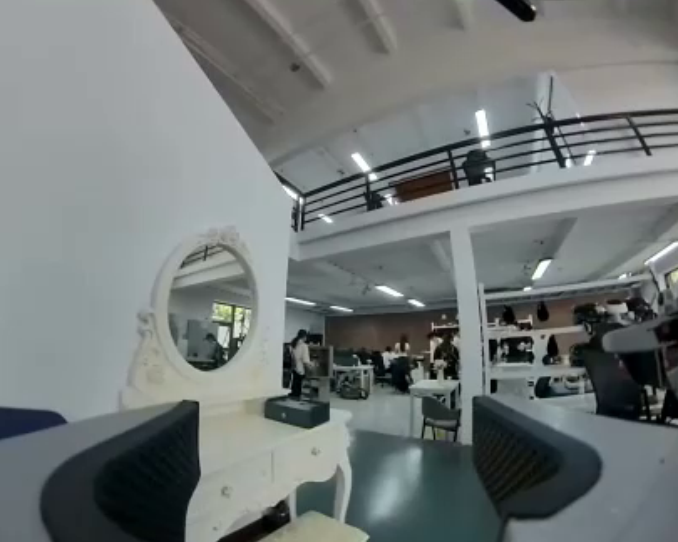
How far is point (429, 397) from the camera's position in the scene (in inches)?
100.79

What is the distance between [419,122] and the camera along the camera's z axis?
4912 mm

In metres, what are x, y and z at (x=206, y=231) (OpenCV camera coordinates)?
(-0.587, -0.178, 1.045)

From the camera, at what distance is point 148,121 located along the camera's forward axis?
82.3cm

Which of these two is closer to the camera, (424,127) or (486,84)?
(486,84)

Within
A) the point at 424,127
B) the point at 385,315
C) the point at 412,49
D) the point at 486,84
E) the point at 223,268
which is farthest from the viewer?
the point at 385,315

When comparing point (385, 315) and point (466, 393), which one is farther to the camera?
point (385, 315)

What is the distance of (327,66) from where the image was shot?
4.382 metres

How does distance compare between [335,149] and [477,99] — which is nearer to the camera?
[477,99]

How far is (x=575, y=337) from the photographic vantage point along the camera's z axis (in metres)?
3.705

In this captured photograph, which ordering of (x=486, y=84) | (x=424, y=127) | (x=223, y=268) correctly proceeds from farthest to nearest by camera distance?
(x=424, y=127) > (x=486, y=84) > (x=223, y=268)

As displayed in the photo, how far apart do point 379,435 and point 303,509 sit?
1.735 meters

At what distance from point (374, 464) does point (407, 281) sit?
4.333 metres

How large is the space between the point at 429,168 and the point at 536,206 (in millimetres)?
1822

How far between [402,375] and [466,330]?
420.8 cm

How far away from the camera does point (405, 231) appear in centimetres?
312.7

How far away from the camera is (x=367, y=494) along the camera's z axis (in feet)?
4.641

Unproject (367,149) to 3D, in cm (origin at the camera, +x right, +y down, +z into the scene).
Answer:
(68.3, -296.0, 579.5)

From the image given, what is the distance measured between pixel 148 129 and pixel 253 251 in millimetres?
758

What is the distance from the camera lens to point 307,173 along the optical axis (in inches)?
254.06

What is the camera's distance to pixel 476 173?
3361mm

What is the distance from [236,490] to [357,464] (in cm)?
186.7

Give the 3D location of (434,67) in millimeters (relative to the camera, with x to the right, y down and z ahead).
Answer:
(1684, -3660, 3666)
